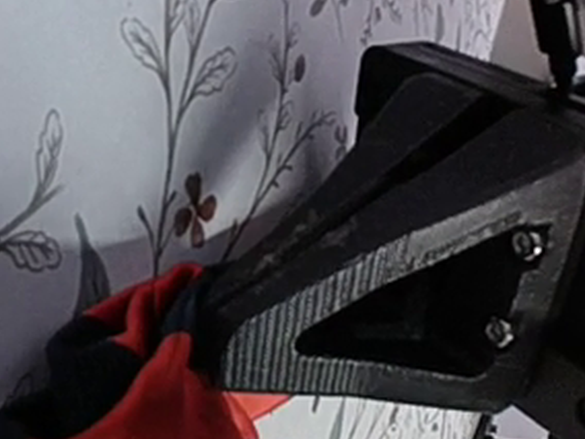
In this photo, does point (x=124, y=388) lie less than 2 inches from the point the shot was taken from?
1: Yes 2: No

2

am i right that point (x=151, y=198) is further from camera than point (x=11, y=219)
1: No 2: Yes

2

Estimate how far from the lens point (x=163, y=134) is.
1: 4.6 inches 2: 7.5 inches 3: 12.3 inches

1

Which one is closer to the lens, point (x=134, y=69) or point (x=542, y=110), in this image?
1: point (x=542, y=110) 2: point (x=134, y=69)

2

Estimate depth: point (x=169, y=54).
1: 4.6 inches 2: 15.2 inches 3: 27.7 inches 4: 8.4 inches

1

